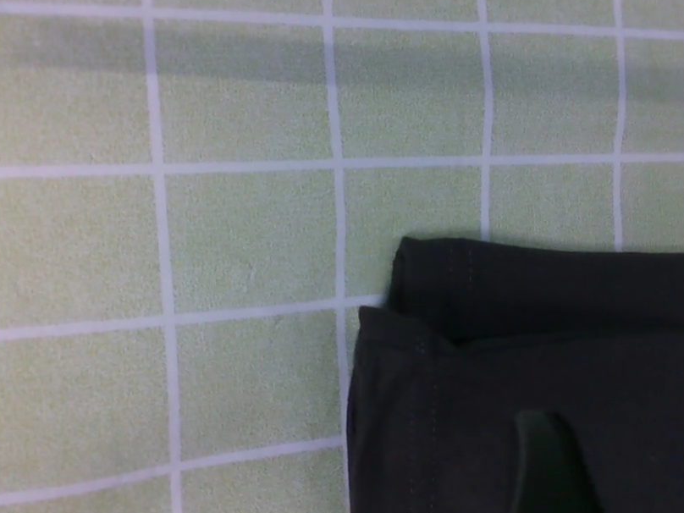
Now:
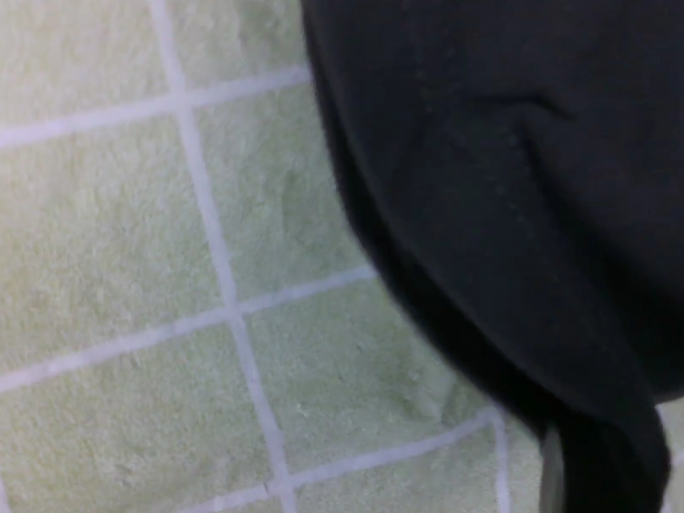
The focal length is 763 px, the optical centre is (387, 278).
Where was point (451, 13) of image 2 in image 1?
out of view
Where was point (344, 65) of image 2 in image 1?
out of view
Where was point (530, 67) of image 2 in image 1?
out of view
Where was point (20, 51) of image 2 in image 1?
out of view
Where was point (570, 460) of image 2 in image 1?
on the gripper
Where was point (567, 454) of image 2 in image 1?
on the gripper
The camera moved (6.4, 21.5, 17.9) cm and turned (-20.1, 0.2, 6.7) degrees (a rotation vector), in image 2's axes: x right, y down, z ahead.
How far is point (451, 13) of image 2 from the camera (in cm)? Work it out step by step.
In image 1: out of view, so can't triangulate
Depth: about 13.4 cm
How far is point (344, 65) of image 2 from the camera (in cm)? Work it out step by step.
In image 1: out of view, so can't triangulate
Depth: about 13.0 cm
